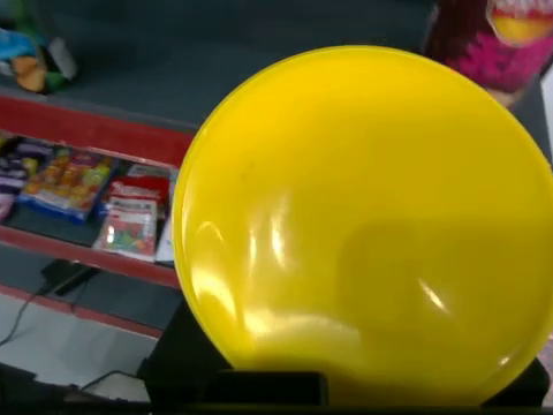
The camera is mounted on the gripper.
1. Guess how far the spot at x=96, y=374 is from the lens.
1.126 m
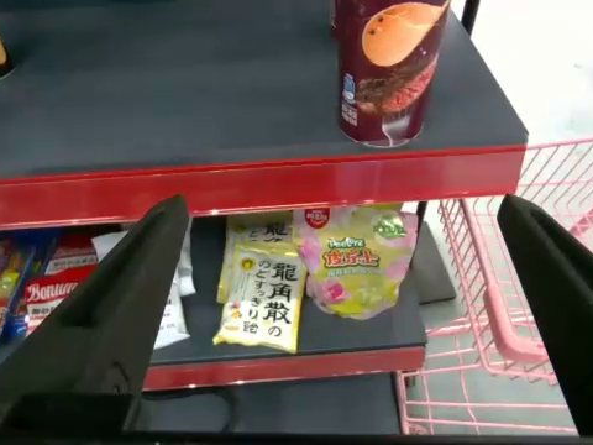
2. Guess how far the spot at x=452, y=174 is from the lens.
0.307 m
